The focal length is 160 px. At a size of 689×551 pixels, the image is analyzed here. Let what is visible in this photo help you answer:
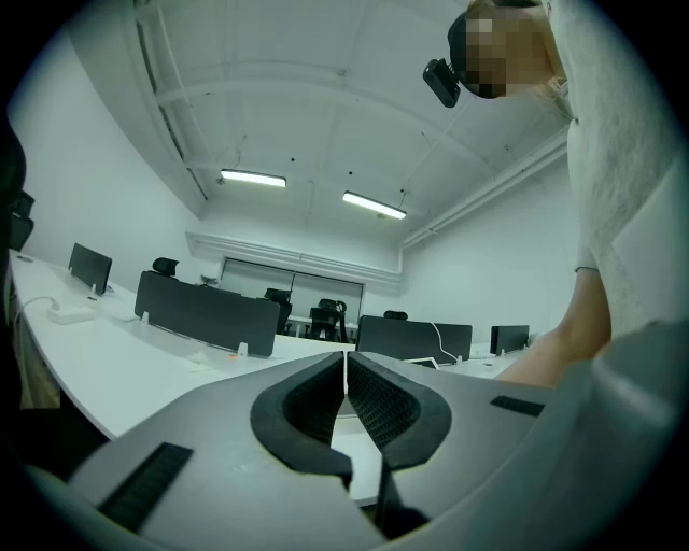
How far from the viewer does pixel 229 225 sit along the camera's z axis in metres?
3.275

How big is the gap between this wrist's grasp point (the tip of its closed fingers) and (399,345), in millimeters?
769

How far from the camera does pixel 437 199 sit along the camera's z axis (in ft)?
9.261

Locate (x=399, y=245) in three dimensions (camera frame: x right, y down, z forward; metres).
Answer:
(1.432, -0.704, 3.969)

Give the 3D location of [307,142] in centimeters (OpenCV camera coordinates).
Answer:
(-57.0, -208.4, 214.5)

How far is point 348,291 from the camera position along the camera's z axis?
13.389 feet

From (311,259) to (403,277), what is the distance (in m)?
2.423

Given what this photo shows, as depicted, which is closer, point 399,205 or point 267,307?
point 267,307

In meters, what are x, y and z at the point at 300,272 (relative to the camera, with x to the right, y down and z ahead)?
(-1.023, -0.019, 3.850)

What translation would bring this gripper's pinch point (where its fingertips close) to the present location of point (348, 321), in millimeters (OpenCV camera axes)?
(113, 1130, 3829)

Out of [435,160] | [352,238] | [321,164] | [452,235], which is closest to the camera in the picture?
[435,160]

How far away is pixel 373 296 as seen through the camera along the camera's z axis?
4.056 metres

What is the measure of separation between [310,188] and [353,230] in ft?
5.116

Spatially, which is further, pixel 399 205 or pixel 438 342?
pixel 399 205

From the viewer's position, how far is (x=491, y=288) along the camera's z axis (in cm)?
193.4

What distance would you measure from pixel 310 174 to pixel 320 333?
9.455 feet

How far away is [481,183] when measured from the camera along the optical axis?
211.1 centimetres

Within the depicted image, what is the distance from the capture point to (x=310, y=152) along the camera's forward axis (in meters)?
2.323

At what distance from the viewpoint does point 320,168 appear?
2.630m

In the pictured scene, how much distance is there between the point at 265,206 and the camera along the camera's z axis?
357.0cm

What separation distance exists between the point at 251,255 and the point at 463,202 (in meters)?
4.269

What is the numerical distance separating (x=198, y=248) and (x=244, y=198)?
5.391 ft

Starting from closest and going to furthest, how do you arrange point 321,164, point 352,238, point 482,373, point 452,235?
1. point 482,373
2. point 321,164
3. point 452,235
4. point 352,238

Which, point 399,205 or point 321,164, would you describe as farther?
point 399,205

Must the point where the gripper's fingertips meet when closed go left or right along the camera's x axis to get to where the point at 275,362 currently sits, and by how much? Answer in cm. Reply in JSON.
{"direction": "left", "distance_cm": 29.7}

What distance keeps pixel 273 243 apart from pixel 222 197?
1.920m

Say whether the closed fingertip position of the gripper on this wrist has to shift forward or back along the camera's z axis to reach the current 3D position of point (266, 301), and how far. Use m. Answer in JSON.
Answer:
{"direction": "forward", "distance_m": 0.547}
